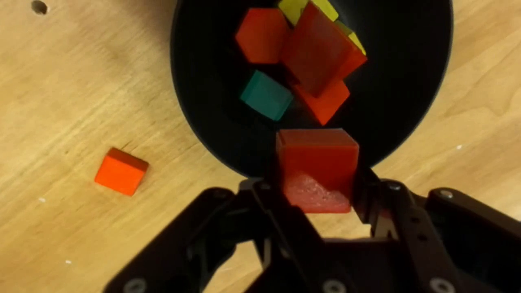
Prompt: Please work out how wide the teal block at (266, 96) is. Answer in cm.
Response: About 3.3 cm, judging by the image.

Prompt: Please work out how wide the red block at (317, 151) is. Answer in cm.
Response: About 3.6 cm, judging by the image.

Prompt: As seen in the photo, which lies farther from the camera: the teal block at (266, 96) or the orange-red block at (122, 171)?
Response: The orange-red block is the farther one.

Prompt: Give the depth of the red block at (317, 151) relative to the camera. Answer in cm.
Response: The red block at (317, 151) sits about 14.2 cm away.

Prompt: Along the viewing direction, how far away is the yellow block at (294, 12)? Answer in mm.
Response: 203 mm.

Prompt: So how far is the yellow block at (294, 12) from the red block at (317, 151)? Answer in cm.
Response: I'd say 11.2 cm.

